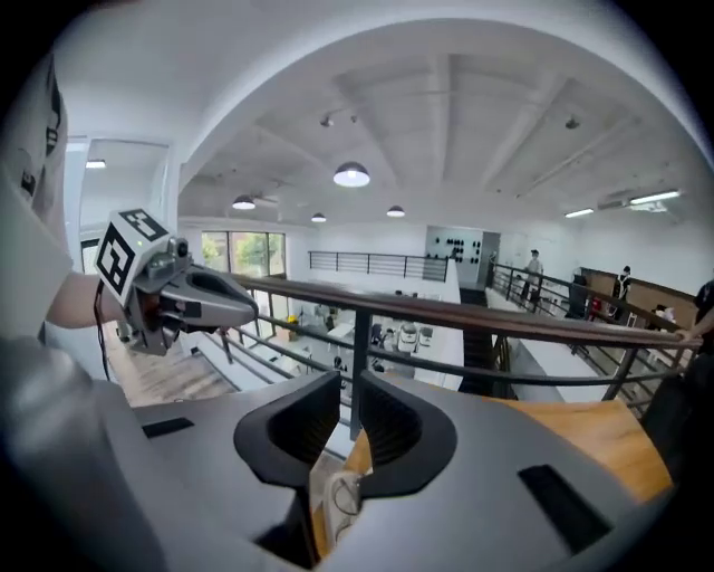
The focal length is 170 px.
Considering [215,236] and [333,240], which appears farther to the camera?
[333,240]

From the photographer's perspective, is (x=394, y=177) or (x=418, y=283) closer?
(x=394, y=177)

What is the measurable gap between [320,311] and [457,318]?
6912 mm

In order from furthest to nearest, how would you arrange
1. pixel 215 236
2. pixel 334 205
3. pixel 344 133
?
1. pixel 334 205
2. pixel 215 236
3. pixel 344 133

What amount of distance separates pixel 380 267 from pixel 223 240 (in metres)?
5.934

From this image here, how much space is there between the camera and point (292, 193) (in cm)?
504.7

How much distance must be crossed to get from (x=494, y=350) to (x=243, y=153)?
7.857 m

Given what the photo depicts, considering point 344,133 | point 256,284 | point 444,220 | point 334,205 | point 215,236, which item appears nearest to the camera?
point 256,284

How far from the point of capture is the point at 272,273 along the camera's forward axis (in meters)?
6.792

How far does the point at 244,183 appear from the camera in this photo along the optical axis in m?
4.043

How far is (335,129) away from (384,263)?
16.324 ft

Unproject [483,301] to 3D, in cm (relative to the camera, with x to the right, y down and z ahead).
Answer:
(451.5, 50.7, 511.9)

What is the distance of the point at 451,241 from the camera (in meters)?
6.556

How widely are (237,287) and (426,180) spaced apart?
21.147 feet

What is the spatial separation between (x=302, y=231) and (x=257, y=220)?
2.825 metres

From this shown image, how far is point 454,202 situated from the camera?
200.40 inches

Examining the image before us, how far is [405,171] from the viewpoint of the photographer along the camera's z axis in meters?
4.455

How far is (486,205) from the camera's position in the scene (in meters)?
4.675

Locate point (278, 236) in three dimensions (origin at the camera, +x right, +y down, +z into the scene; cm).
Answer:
(-335.7, -219.7, 684.3)

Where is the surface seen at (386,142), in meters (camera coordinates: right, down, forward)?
(0.709, -3.284, 3.135)

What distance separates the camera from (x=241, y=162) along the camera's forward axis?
10.014ft

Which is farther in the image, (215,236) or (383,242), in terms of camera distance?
(383,242)

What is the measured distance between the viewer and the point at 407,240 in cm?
639.3
